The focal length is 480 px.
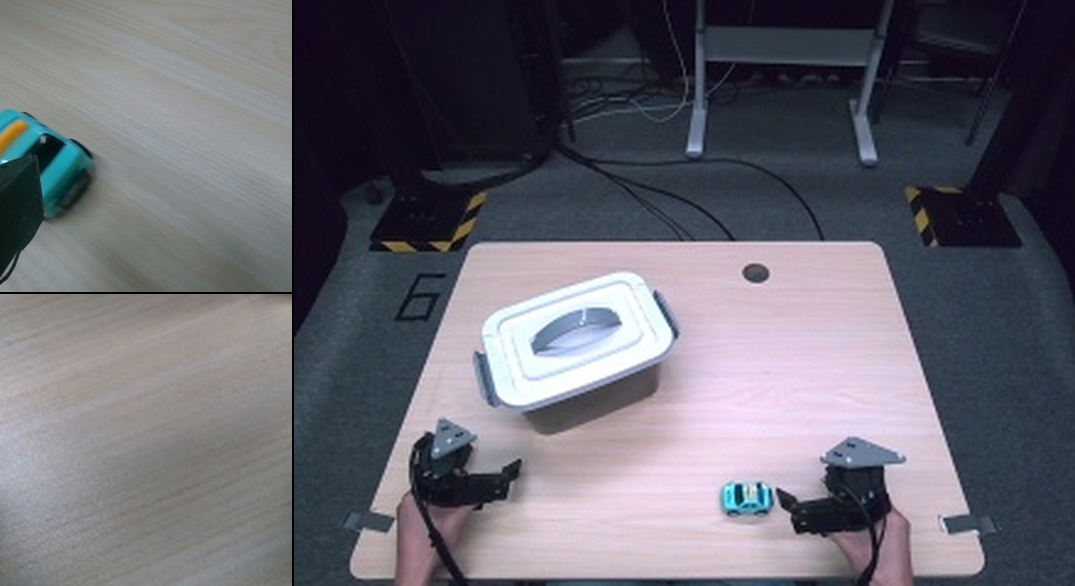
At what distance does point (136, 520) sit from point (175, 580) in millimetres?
15

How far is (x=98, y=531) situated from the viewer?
0.104 metres

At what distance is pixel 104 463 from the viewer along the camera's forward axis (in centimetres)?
11.1

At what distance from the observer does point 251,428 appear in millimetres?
117

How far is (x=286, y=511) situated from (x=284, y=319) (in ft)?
0.178

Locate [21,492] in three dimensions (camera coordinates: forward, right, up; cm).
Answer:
(10.7, -2.8, -1.2)

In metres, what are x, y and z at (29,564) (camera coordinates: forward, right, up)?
(0.100, -0.025, -0.026)

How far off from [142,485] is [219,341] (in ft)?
0.149

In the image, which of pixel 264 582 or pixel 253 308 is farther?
pixel 253 308

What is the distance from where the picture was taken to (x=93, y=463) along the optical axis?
0.364 feet

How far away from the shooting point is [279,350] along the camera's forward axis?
0.418 ft

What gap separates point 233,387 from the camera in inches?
4.79

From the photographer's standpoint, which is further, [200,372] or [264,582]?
[200,372]

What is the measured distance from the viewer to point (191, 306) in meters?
0.132

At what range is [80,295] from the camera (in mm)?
132

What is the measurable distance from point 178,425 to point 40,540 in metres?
0.042

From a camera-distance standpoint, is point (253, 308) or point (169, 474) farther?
point (253, 308)

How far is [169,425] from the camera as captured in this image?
0.381 ft

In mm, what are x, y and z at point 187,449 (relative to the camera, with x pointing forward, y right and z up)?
(114, 9, -2)
